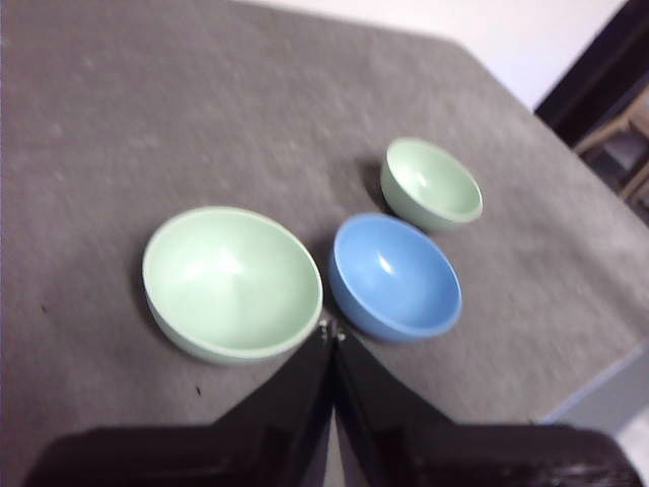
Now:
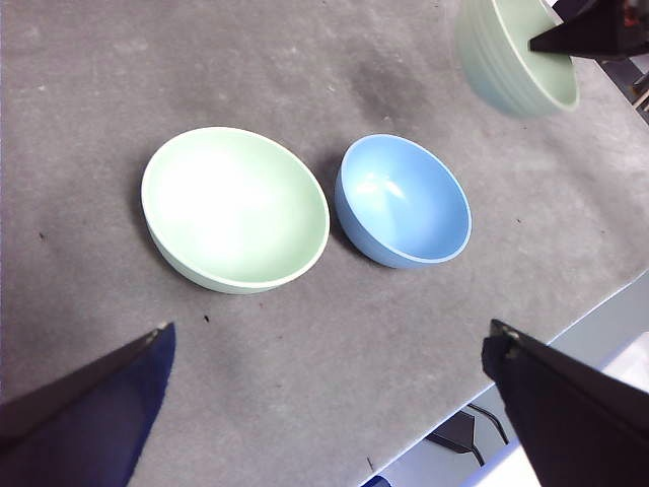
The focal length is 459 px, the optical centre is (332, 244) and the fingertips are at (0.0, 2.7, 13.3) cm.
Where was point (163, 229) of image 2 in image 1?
[162, 301]
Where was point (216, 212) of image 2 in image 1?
[213, 286]
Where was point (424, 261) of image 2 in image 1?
[417, 333]
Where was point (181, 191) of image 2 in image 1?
[180, 266]
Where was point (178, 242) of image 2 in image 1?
[177, 314]
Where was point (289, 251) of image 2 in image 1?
[283, 320]
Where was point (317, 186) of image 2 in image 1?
[311, 260]
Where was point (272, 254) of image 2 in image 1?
[266, 323]
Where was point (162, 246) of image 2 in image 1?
[161, 317]
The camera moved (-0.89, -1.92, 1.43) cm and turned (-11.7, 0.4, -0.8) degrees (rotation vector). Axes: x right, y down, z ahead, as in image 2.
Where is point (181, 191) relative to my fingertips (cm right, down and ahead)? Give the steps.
In image 1: (180, 266)
Lens distortion: small
With the camera's turn undone = (180, 266) rotated by (11.7, -0.4, 0.8) degrees = (175, 169)
Disparity in y = 169 - 191 = -22 px
Pixels from centre = 169 - 244 = -75 px
Depth = (focal length × move down - pixels from centre × move ahead) / disparity = (459 × (-1.92) - (-75) × 1.43) / (-22) = (-881.28 - (-107.25)) / (-22) = -774.03 / (-22) = 35.2 cm
Right of the camera = (x - centre x) × depth / focal length = (181 - 332) × 35.2 / 459 = -11.6 cm
Down from the camera = (y - centre y) × depth / focal length = (191 - 244) × 35.2 / 459 = -4.1 cm
From the fingertips = (right, down, depth) - fingertips = (-11.6, -4.1, 35.2) - (0.0, 2.7, 13.3) = (-11.6, -6.8, 21.9) cm
Between the fingers? no
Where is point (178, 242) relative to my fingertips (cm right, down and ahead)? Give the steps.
In image 1: (177, 314)
Lens distortion: small
With the camera's turn undone = (177, 314) rotated by (11.7, -0.4, 0.8) degrees = (175, 218)
Disparity in y = 218 - 242 = -24 px
Pixels from centre = 218 - 244 = -26 px
Depth = (focal length × move down - pixels from centre × move ahead) / disparity = (459 × (-1.92) - (-26) × 1.43) / (-24) = (-881.28 - (-37.18)) / (-24) = -844.1 / (-24) = 35.2 cm
Right of the camera = (x - centre x) × depth / focal length = (178 - 332) × 35.2 / 459 = -11.8 cm
Down from the camera = (y - centre y) × depth / focal length = (242 - 244) × 35.2 / 459 = -0.2 cm
From the fingertips = (right, down, depth) - fingertips = (-11.8, -0.2, 35.2) - (0.0, 2.7, 13.3) = (-11.8, -2.9, 21.9) cm
Between the fingers? no
